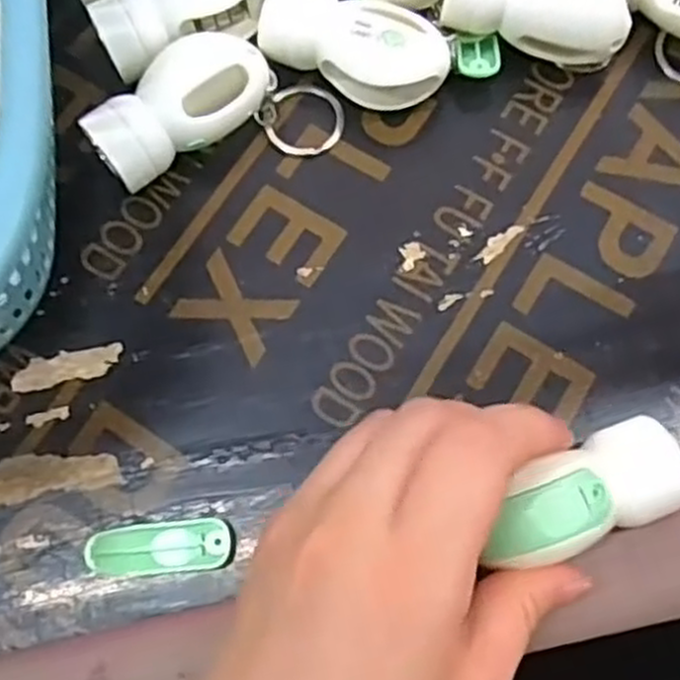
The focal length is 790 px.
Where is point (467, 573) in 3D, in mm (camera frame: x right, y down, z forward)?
(28, 52, 176)

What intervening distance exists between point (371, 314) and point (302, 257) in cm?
3.2

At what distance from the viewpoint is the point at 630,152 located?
0.935 ft

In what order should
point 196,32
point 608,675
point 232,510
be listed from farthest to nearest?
point 608,675
point 196,32
point 232,510

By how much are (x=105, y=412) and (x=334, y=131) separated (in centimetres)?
13.0

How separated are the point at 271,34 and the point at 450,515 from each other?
7.43 inches

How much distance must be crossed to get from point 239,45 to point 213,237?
68 mm

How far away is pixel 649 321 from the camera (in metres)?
0.266

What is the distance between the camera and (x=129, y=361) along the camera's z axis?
0.891 feet

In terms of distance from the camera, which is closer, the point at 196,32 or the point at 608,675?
the point at 196,32

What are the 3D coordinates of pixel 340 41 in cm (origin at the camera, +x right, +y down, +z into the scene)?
(0.0, -10.4, 27.4)

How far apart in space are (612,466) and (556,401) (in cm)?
3.6

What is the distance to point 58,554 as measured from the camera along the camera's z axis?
253 millimetres

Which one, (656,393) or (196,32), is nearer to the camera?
(656,393)

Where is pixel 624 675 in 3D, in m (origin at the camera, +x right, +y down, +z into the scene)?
(0.124, 0.147, 0.346)

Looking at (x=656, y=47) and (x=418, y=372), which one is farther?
(x=656, y=47)

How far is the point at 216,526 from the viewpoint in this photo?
0.816 feet

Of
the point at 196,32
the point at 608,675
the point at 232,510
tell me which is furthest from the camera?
the point at 608,675

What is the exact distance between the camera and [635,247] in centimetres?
27.4

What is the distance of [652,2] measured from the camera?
0.282 meters

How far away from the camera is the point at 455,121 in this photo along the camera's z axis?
29.4 cm

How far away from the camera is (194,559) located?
250 mm
